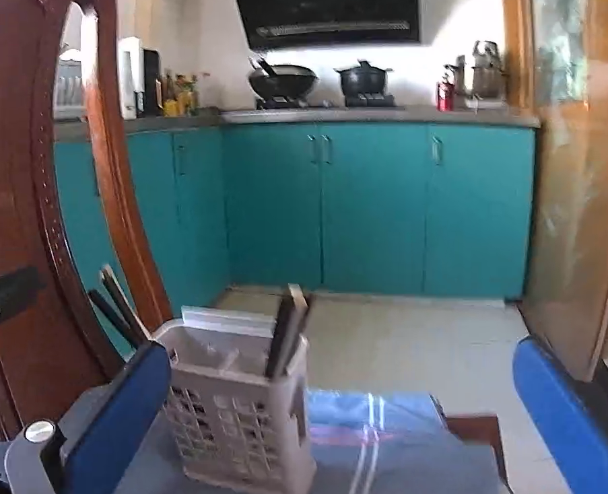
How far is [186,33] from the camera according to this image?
2.009 meters

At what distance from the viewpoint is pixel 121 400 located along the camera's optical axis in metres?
0.089

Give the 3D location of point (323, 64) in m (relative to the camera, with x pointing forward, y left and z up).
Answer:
(1.884, -0.083, 0.888)

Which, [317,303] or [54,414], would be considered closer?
[54,414]

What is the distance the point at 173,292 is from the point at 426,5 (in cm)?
171.3

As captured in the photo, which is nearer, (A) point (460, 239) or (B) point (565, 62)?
(B) point (565, 62)

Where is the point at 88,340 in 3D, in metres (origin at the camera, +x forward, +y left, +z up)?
(0.351, 0.207, -0.090)

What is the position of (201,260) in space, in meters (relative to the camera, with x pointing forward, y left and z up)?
(1.547, 0.391, -0.052)

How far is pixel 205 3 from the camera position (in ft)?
6.368

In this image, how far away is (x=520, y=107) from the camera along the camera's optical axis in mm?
1603

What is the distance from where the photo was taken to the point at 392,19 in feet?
5.463

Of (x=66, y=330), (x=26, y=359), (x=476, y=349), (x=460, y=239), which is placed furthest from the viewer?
(x=460, y=239)

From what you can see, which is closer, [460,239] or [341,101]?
[460,239]

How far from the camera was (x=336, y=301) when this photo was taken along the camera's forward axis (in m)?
1.696

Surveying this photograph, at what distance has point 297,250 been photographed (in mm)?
1690

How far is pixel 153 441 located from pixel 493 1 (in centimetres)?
215.0

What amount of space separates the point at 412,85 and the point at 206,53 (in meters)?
1.103

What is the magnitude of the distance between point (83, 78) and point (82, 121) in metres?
0.604

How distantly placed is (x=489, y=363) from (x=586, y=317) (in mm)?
395

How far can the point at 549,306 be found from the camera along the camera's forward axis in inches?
47.24

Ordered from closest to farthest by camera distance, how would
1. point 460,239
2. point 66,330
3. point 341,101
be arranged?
point 66,330
point 460,239
point 341,101

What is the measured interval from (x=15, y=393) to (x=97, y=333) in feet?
0.372

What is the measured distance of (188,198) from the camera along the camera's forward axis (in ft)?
4.664
